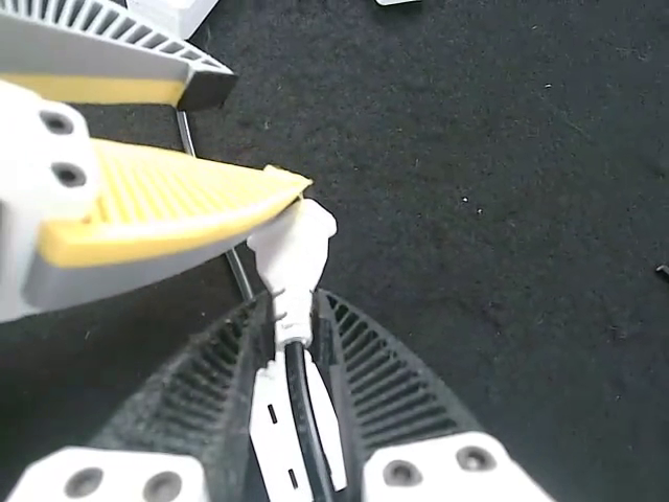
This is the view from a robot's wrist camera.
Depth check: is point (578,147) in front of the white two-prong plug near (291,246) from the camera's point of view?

no

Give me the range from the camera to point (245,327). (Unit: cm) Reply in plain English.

Point (245,327) appears at a camera distance of 10.9 centimeters.

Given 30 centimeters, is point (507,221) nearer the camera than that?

yes

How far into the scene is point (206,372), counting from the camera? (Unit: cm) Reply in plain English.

Point (206,372) appears at a camera distance of 9.3 centimeters.

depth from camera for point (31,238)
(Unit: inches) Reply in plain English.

From the lens, point (31,238) is about 2.9 inches away.

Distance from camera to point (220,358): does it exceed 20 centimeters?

no

